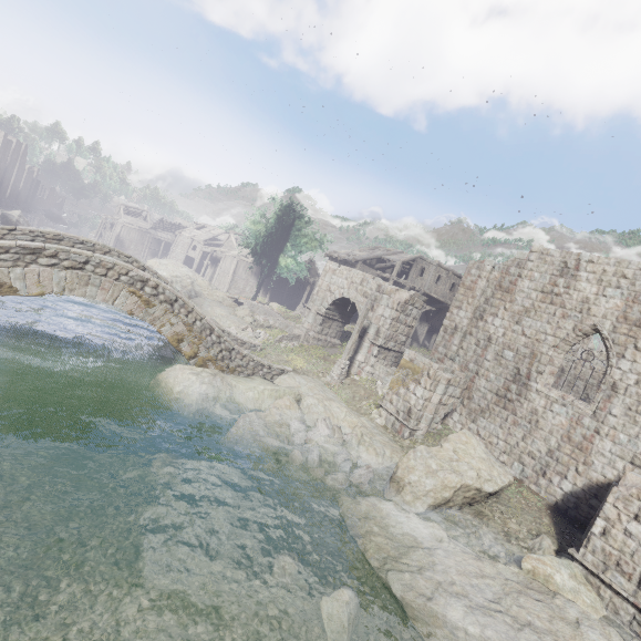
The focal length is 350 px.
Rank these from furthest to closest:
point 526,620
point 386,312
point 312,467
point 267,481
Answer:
1. point 386,312
2. point 312,467
3. point 267,481
4. point 526,620

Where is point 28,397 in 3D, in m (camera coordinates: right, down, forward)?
(-9.75, 2.58, 11.80)

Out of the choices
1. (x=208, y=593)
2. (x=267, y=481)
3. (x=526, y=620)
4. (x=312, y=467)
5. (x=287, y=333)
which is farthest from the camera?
(x=287, y=333)

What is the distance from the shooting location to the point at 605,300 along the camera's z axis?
13.9 meters

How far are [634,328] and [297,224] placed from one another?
3397cm

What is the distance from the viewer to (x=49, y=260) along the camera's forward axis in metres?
12.0

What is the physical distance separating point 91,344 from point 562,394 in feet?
70.4

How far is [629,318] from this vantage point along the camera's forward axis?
1323 cm

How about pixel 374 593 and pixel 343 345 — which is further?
pixel 343 345

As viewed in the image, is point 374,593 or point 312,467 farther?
point 312,467

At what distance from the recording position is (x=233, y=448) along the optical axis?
12965mm

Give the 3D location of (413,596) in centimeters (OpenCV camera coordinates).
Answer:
(215, 637, 835)

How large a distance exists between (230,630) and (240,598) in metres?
0.70

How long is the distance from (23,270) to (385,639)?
48.0ft

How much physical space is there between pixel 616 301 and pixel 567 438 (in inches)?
220

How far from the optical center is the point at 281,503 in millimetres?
10921

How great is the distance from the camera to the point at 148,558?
7955 millimetres

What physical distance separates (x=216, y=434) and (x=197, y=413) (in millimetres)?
1420

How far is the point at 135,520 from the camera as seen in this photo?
874cm

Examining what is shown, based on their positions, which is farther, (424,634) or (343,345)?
(343,345)

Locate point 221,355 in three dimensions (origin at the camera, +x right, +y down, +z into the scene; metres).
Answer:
(-4.76, 1.70, 17.09)

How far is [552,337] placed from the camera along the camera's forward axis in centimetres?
1507

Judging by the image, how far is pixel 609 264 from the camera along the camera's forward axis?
46.3 ft
